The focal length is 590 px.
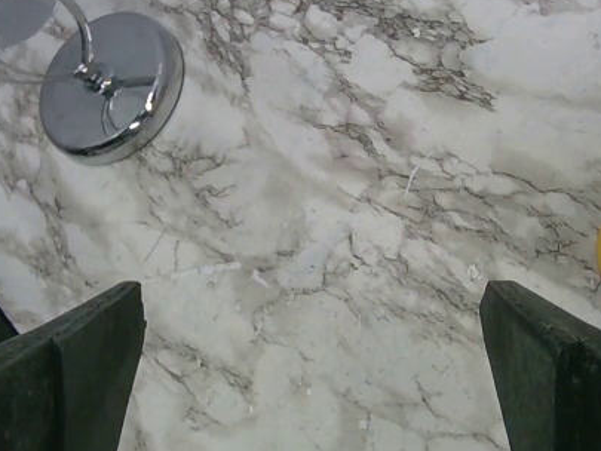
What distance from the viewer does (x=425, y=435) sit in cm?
36.3

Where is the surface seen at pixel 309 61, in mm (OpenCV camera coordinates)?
(8, -133, 472)

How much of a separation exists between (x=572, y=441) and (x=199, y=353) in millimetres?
373

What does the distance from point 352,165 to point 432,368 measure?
0.16m

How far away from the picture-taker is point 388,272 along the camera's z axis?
0.40 metres

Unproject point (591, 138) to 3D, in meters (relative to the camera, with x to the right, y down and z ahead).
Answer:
(0.191, -0.057, 0.370)

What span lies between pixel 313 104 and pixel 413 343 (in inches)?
7.87

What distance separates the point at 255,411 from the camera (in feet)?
1.35

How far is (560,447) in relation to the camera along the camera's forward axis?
0.10 meters

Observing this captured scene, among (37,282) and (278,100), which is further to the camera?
(37,282)

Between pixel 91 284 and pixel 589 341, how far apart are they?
1.510ft

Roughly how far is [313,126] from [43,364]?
37.1 cm

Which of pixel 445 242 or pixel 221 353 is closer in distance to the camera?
pixel 445 242

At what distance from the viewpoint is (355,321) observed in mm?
400

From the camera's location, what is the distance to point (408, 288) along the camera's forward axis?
39.2cm

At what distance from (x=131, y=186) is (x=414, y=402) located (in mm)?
297

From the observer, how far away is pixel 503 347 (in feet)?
0.42

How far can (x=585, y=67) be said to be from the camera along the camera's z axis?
1.259ft

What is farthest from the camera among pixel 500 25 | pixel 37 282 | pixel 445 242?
pixel 37 282

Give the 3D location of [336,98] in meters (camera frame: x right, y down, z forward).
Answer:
(0.028, -0.099, 0.453)

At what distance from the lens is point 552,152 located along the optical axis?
0.38 meters

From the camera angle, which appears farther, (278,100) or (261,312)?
(278,100)

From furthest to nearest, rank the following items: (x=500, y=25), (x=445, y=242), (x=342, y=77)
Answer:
1. (x=342, y=77)
2. (x=500, y=25)
3. (x=445, y=242)
